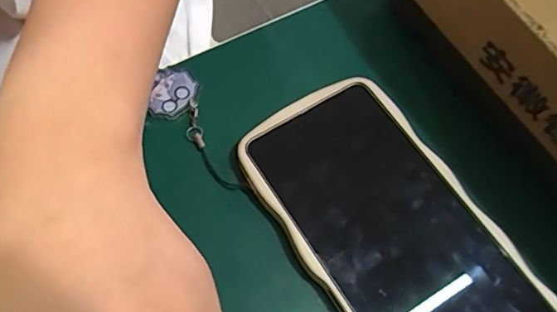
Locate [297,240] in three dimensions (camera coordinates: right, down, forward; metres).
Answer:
(0.008, 0.037, 0.227)

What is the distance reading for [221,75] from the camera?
271 mm

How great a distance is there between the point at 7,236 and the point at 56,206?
16mm

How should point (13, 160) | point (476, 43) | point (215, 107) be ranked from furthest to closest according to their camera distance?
point (215, 107), point (476, 43), point (13, 160)

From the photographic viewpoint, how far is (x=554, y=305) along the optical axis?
21.9cm

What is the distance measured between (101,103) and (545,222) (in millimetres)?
217

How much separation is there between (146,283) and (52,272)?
26 millimetres

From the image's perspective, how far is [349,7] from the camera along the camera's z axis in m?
0.298

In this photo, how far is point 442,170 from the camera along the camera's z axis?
24.3 centimetres

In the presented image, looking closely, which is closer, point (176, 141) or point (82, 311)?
point (82, 311)

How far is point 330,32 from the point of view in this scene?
294 mm

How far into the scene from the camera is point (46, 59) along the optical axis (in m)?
0.178

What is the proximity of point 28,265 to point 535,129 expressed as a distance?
0.210 metres

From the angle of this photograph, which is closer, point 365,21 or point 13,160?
point 13,160

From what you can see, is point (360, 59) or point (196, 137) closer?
point (196, 137)

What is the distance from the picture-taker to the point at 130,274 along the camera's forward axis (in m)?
0.154

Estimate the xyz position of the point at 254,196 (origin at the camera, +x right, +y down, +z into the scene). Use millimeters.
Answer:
(-11, 19, 242)

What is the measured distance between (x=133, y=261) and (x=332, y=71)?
16.3 cm

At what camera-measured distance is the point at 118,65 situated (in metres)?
0.187

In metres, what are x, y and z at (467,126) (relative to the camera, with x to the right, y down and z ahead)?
(0.099, -0.016, 0.268)

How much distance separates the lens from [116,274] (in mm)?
152

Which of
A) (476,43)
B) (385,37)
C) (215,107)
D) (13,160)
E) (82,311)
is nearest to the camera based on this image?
(82,311)
